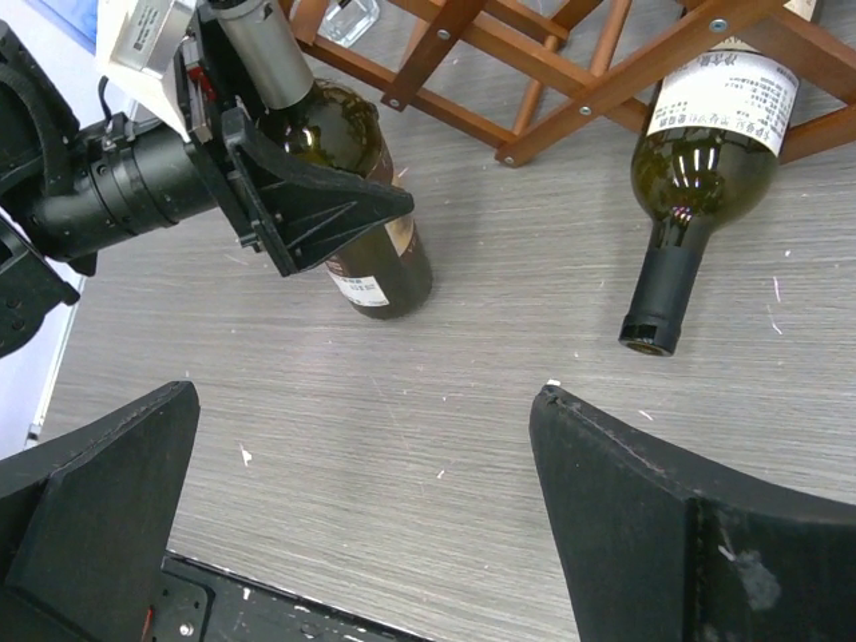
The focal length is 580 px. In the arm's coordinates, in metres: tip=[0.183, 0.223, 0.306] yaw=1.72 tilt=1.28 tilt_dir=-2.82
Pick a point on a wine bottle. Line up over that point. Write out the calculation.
Wine bottle: at (709, 143)
Spot straight below the gripper: (579, 487)
Gap right in the picture ≈ 0.108 m
Gap up in the picture ≈ 0.161 m
Picture right, in the arm's axes = (cos(yaw), sin(yaw)) = (cos(1.72), sin(1.72)) = (-0.149, 0.989)
Picture up, in the arm's axes = (-sin(yaw), cos(yaw)) = (-0.989, -0.149)
Move = gap right × picture right + gap up × picture up = 0.108 × (-0.149, 0.989) + 0.161 × (-0.989, -0.149) = (-0.175, 0.083) m
Target = tip + move = (0.183, 0.223) + (-0.175, 0.083) = (0.008, 0.306) m
Distance to move = √((-0.175)² + 0.083²) = 0.194 m
Lined up to begin with (within 0.02 m)? 0.194 ≥ 0.02, so no
